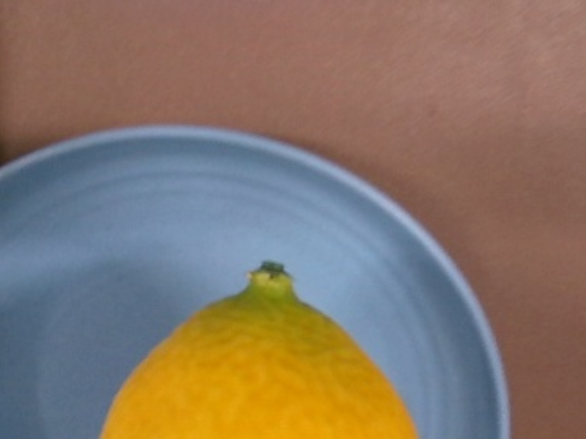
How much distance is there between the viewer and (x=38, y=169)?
6.86 inches

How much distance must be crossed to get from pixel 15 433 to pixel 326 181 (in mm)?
134

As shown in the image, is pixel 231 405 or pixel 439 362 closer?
pixel 231 405

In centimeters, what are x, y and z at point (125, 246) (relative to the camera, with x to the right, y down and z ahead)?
(-5.1, 0.8, 19.3)

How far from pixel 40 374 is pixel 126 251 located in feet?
0.17

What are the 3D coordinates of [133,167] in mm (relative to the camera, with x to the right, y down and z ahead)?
(-45, -14, 182)

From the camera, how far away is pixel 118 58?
0.19m

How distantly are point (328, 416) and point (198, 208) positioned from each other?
0.11 metres

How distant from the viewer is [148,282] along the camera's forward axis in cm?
19.7

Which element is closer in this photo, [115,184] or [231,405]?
[231,405]

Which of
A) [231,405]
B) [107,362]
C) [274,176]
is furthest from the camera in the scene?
[107,362]

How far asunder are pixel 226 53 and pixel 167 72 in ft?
0.06

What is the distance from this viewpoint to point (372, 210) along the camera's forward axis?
0.18m

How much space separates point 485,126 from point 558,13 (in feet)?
0.13

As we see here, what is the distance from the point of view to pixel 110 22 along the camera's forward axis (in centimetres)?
19.2

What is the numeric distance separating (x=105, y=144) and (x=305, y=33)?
6.7 centimetres

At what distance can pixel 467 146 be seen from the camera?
198mm

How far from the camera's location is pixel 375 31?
0.632 feet

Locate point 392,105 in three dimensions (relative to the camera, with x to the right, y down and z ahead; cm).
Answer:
(3.0, -3.4, 19.6)

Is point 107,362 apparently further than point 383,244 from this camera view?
Yes

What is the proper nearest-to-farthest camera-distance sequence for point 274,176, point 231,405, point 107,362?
point 231,405
point 274,176
point 107,362

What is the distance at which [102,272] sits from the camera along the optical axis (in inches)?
7.71

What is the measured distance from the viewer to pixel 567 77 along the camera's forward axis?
7.69 inches
